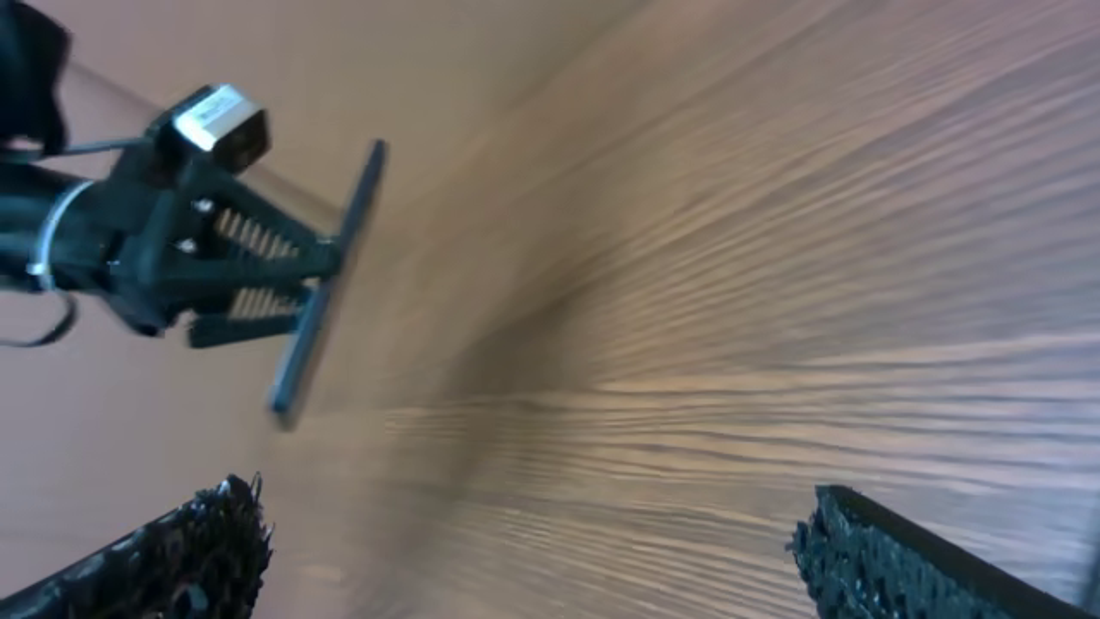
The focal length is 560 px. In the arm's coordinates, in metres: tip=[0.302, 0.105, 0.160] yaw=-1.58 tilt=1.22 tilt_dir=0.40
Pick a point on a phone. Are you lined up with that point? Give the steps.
Phone: at (327, 282)
Going straight down, the gripper lands at: (914, 608)
Error right in the image ≈ -0.160 m
Error up in the image ≈ 0.140 m
Image right, in the arm's axes = (cos(yaw), sin(yaw)) = (cos(-1.58), sin(-1.58)) = (-0.009, -1.000)
Image up, in the arm's axes = (-sin(yaw), cos(yaw)) = (1.000, -0.009)
Move = error right × image right + error up × image up = -0.160 × (-0.009, -1.000) + 0.140 × (1.000, -0.009) = (0.141, 0.159) m
New position = tip + move = (0.302, 0.105) + (0.141, 0.159) = (0.443, 0.264) m
Length of the move = √(0.141² + 0.159²) = 0.213 m
Lined up (within 0.02 m)? 0.213 ≥ 0.02, so no
